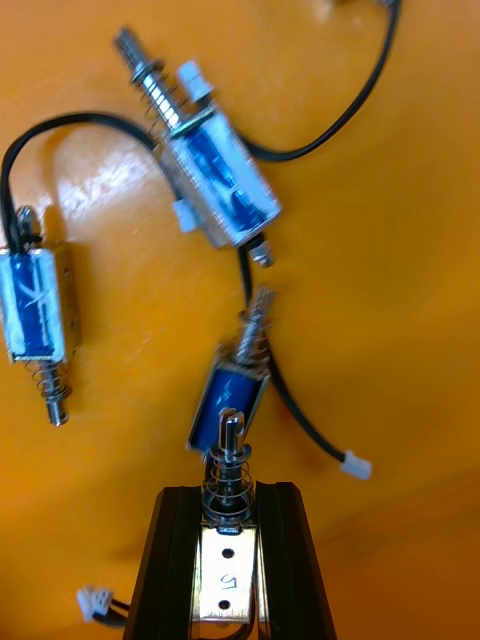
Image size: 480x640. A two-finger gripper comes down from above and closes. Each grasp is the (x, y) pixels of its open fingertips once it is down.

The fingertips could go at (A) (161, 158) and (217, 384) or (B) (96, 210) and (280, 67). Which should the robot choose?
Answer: B

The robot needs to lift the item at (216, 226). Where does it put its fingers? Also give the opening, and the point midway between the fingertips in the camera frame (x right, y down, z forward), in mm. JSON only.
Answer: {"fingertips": [[117, 201], [267, 98]], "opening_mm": 45, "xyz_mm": [-10, -40, 98]}

